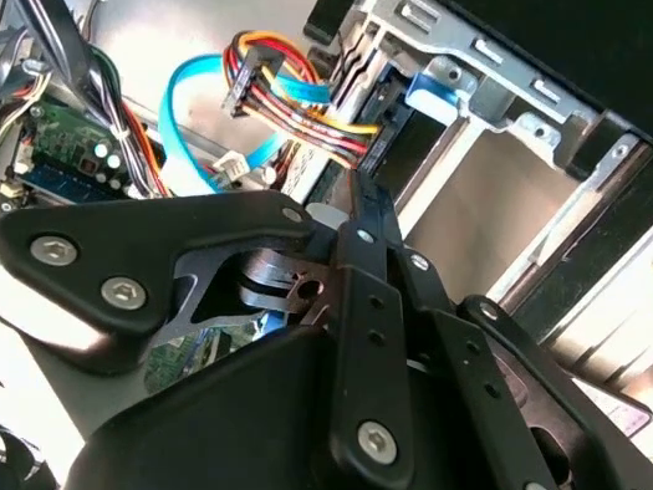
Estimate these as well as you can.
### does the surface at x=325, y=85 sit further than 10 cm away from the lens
yep

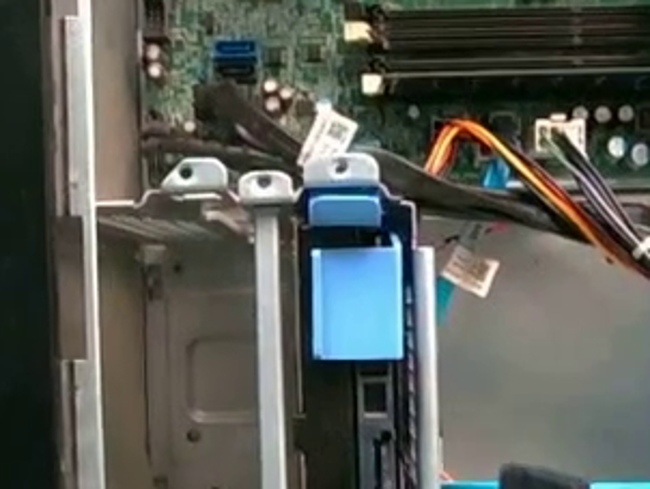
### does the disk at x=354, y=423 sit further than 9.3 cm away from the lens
yep

